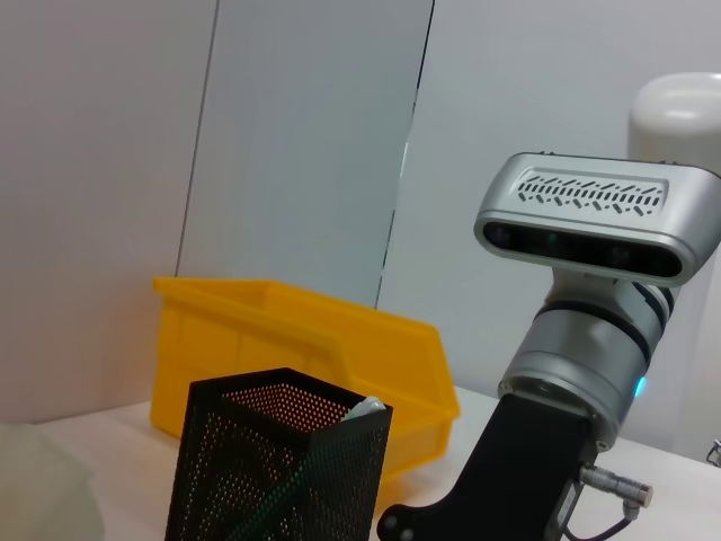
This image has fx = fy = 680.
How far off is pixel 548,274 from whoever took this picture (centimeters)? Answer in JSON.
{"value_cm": 87.5}

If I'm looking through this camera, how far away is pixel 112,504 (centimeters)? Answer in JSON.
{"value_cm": 42.7}

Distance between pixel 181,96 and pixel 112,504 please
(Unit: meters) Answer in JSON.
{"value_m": 0.327}

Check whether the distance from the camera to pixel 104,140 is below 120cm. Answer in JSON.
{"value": true}

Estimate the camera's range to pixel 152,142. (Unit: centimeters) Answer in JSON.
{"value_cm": 56.0}

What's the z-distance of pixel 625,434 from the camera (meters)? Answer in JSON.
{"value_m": 0.834}

